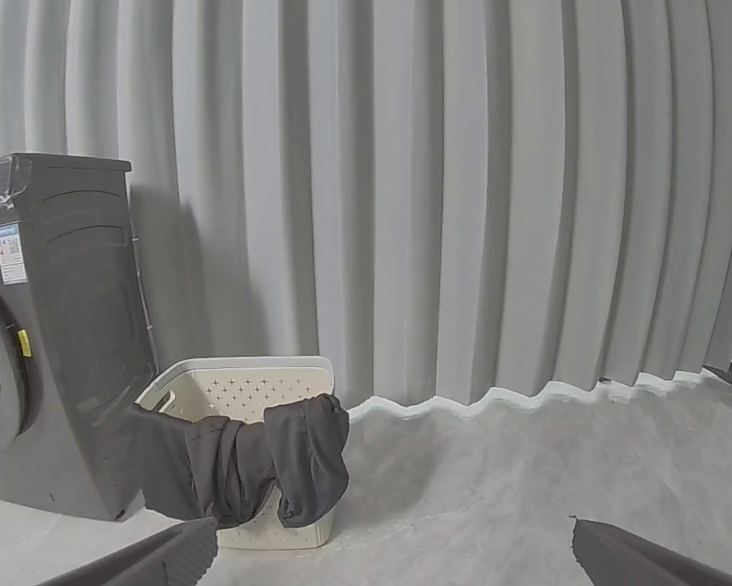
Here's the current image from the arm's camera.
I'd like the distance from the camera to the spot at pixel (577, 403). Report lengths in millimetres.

1234 mm

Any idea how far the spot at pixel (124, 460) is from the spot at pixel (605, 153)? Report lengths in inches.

65.0 in

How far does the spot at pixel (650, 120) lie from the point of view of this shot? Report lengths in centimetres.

105.9 cm

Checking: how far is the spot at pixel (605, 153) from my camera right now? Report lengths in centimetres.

108.8 cm

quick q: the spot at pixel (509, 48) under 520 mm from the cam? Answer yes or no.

no

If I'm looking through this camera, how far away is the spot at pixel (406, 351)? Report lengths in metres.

1.210 m

